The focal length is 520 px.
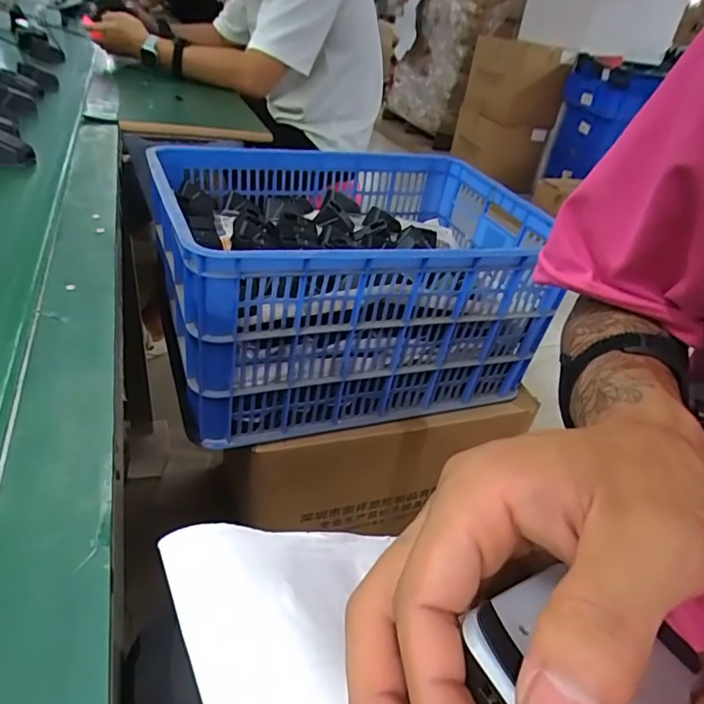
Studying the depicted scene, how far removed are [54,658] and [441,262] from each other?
0.57 meters

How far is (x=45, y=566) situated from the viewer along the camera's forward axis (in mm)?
221

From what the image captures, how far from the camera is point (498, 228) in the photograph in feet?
3.05

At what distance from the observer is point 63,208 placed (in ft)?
1.68

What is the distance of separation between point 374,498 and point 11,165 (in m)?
0.70

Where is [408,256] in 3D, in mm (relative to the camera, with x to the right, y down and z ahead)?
(69, -118, 637)

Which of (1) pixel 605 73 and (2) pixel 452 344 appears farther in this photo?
(1) pixel 605 73

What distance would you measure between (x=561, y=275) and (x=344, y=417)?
0.50 meters

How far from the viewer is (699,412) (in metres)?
0.27

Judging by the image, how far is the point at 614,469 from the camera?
0.15 meters

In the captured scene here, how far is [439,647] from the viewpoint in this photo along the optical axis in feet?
0.45

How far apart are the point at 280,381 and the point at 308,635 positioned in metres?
0.51

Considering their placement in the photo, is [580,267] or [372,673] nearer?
[372,673]

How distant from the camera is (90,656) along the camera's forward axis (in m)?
0.20

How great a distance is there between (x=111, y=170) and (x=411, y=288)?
0.41 meters

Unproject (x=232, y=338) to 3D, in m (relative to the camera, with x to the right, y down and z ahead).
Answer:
(-0.144, -0.016, 0.622)

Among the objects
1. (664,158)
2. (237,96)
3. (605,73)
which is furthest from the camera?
(605,73)

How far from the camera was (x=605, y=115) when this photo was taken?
247.8 centimetres

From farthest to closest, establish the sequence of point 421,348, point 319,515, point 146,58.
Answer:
point 146,58, point 319,515, point 421,348

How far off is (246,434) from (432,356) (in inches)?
11.60

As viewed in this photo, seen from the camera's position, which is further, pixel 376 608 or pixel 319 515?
pixel 319 515

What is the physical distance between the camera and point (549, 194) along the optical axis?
8.169 ft

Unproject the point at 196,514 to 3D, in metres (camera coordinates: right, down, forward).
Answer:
(-0.319, 0.334, 1.068)
